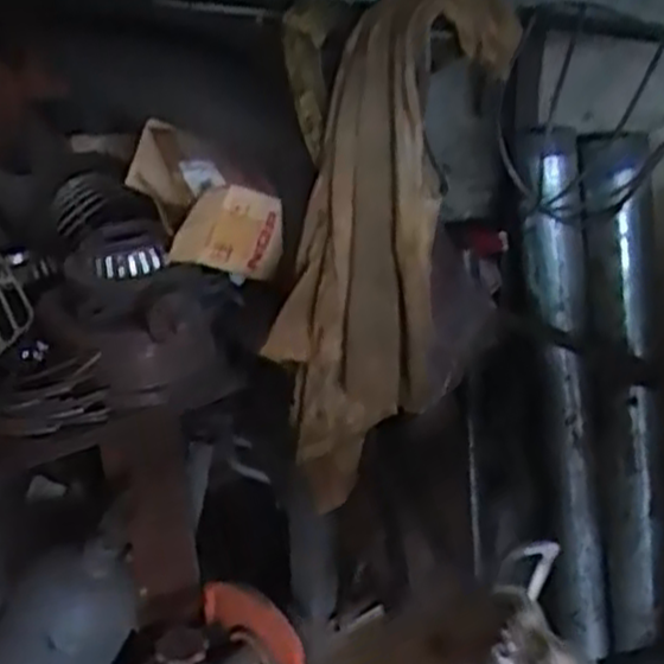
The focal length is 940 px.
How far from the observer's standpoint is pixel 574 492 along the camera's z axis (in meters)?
1.283

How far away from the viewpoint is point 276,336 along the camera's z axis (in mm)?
1016

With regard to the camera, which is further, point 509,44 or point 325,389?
point 325,389

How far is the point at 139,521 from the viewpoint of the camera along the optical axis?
1.225m

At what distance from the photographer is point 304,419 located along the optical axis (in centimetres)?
104.6

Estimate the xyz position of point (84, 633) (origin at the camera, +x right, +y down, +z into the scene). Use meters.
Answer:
(-0.314, 0.383, 1.191)

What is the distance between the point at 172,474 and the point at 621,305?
0.612 m

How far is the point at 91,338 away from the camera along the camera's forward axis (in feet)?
3.679

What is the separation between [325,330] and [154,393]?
0.268 metres

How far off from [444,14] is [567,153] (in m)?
0.376

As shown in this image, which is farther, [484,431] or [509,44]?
[484,431]

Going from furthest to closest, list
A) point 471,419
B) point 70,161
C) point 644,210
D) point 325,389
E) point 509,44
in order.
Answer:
point 70,161, point 471,419, point 644,210, point 325,389, point 509,44

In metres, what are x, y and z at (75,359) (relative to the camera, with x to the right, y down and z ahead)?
(-0.301, 0.033, 1.108)

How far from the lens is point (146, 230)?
1.150 m

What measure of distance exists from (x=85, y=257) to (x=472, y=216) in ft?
2.117

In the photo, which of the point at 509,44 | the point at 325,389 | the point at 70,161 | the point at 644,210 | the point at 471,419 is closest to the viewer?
the point at 509,44

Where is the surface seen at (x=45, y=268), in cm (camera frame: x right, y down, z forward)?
(-40.8, -9.0, 135.4)

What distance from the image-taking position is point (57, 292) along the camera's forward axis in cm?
115.9

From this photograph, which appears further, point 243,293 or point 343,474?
point 243,293

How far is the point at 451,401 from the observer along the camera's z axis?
3.500 feet

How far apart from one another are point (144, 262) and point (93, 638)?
0.489 meters

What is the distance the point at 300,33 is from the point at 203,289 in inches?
13.80

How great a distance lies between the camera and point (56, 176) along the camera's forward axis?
157.8 cm
